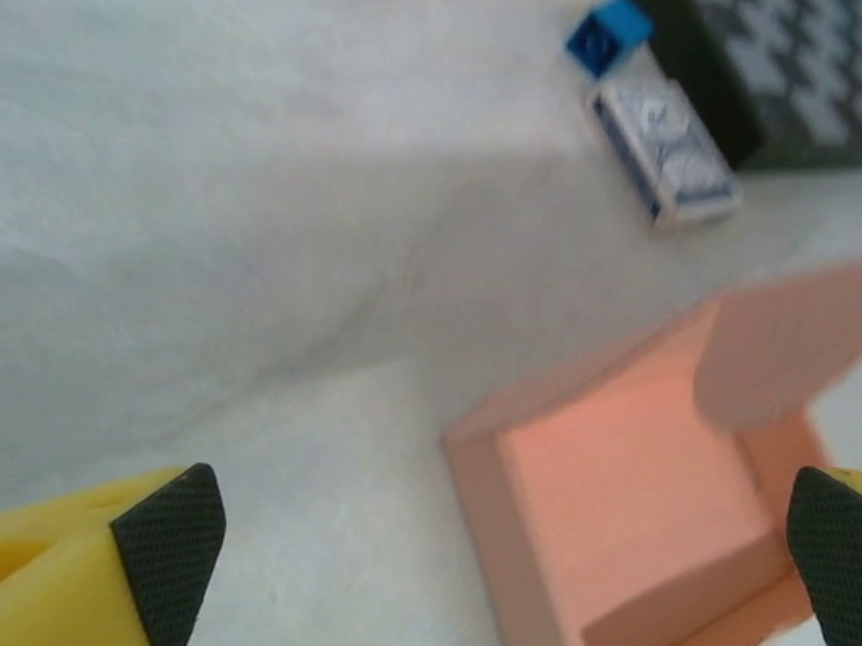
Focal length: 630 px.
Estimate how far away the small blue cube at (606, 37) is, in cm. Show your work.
Physical span ≈ 4.9 cm
Opposite edges: (581, 63), (637, 7)
Apparent span = √((637 − 581)² + (63 − 7)²) = 79 px
Distance = focal length × physical span / apparent span = 630 × 4.9 / 79 = 39.1 cm
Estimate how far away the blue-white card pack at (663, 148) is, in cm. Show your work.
Physical span ≈ 9.5 cm
Opposite edges: (624, 80), (705, 220)
Apparent span = √((705 − 624)² + (220 − 80)²) = 162 px
Distance = focal length × physical span / apparent span = 630 × 9.5 / 162 = 36.9 cm
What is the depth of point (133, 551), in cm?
7.2
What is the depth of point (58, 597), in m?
0.06
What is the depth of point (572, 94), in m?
0.37
